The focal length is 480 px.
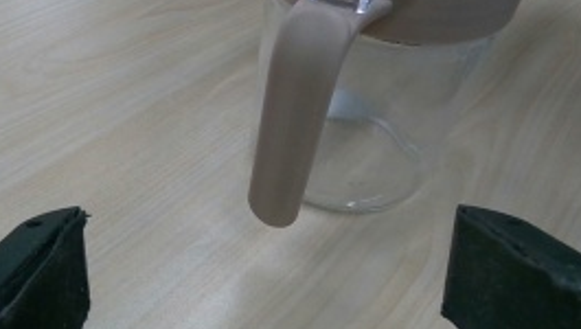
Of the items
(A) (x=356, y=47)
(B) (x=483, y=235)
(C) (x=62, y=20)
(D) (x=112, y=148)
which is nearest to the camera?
(B) (x=483, y=235)

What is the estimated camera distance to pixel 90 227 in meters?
0.170

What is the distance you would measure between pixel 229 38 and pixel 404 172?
0.480ft

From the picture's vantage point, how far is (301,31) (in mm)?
120

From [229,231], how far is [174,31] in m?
0.151

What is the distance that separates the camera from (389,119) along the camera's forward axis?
16.4cm

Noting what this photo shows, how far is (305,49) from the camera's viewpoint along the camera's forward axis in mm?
120

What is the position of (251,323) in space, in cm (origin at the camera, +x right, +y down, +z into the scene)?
(-1.3, 5.2, 15.3)

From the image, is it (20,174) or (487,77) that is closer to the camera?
(20,174)

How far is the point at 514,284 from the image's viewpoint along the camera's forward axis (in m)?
0.081

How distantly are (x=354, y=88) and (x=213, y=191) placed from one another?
0.238 ft

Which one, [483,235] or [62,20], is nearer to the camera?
[483,235]

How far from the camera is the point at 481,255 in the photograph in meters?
0.089

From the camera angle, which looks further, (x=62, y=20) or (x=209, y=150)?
(x=62, y=20)

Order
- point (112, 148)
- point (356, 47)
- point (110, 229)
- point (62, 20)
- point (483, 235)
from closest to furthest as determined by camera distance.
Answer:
point (483, 235) → point (356, 47) → point (110, 229) → point (112, 148) → point (62, 20)

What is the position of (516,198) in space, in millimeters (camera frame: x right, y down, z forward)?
(96, 15, 217)

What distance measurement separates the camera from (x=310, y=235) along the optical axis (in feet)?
0.604

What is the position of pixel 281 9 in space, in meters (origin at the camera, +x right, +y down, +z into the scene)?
(-0.003, -0.048, 0.153)

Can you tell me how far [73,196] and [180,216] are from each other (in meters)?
0.044

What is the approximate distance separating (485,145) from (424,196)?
0.177 feet

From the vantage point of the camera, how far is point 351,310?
0.534ft

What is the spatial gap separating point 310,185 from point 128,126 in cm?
9.0

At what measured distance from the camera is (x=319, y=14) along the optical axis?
0.393ft
